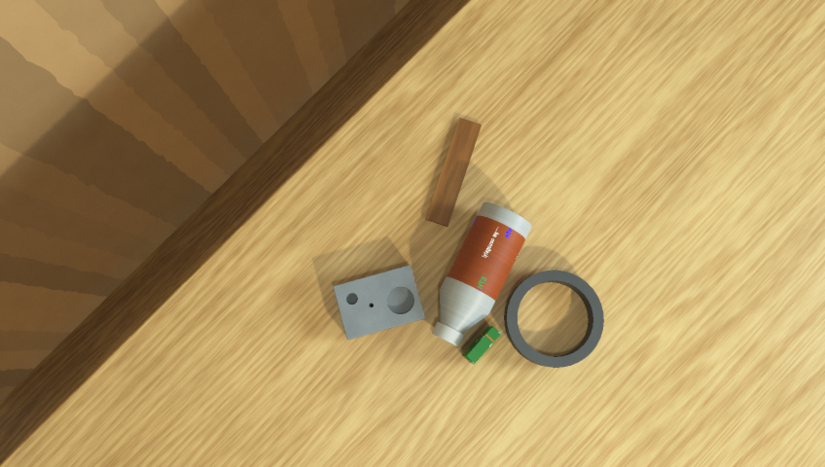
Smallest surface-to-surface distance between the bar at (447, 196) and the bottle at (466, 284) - 0.026 m
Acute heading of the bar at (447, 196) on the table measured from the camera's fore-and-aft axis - 19 deg
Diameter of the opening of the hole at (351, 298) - 0.012 m
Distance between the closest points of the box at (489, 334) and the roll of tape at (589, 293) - 0.011 m
